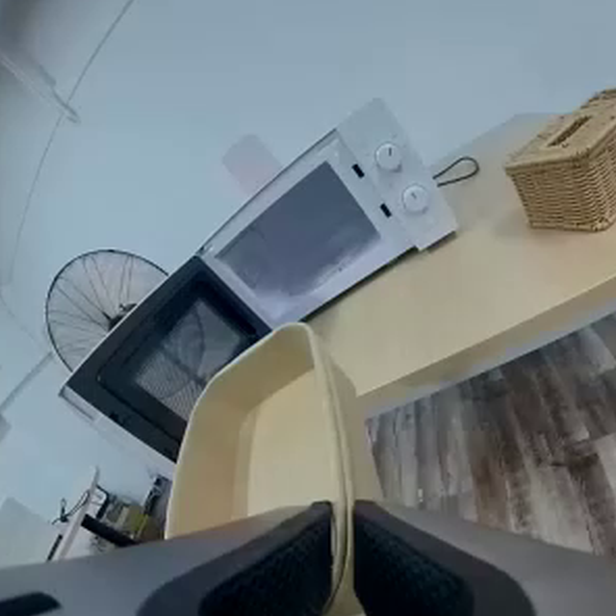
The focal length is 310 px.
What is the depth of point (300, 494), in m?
0.17
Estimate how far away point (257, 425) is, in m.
0.22
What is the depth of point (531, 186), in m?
0.34
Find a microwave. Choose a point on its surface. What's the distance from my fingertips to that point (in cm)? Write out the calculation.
Where the fingertips would meet: pixel (321, 505), depth ~ 10.7 cm
Microwave: pixel (361, 198), depth ~ 52.0 cm
Ahead = object depth - fingertip depth = 52.0 - 10.7 = 41.3 cm
Right of the fingertips ~ 4.2 cm
Down from the fingertips ~ -33.4 cm
Distance = sqrt(ahead**2 + right**2 + down**2) = sqrt(41.3**2 + 4.2**2 + (-33.4)**2) = 53.3 cm
